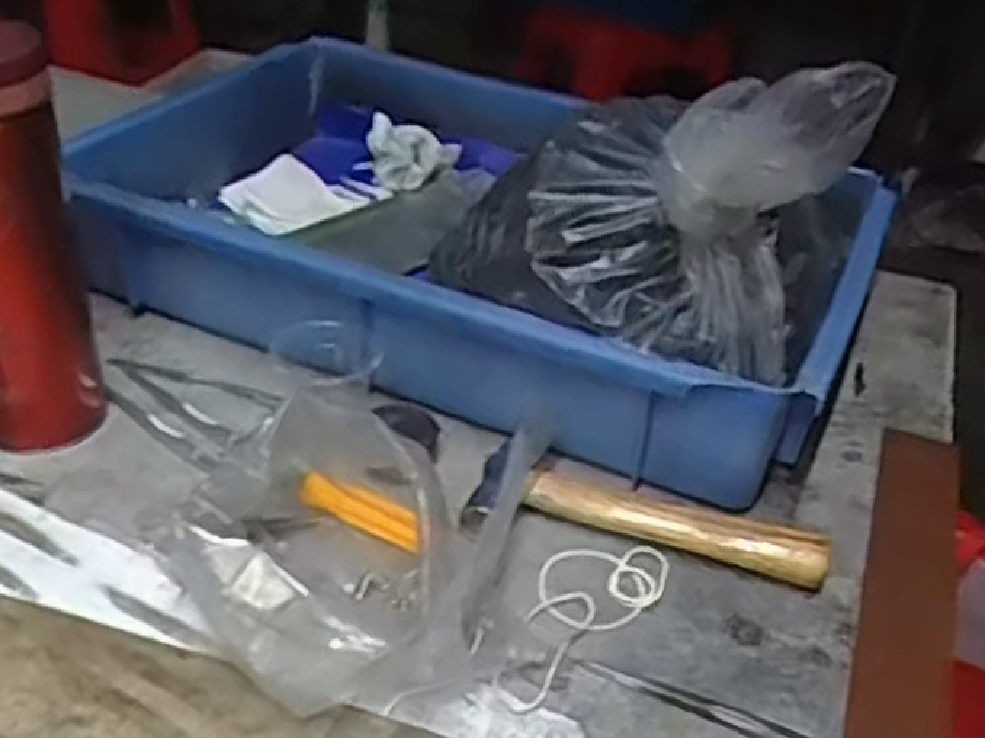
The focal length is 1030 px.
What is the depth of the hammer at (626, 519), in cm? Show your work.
Edges: (479, 482), (831, 550)
Physical size parallel to the image plane ~ 15.9 cm
Size in pixels = sqrt((831 - 479)**2 + (550 - 482)**2) = 359 px
Depth = focal length * physical size / size in pixels = 1030 * 15.9 / 359 = 45.6 cm
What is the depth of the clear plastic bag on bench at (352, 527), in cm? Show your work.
Edges: (156, 539), (508, 537)
Physical size parallel to the image plane ~ 14.3 cm
Size in pixels = sqrt((508 - 156)**2 + (539 - 537)**2) = 352 px
Depth = focal length * physical size / size in pixels = 1030 * 14.3 / 352 = 41.8 cm
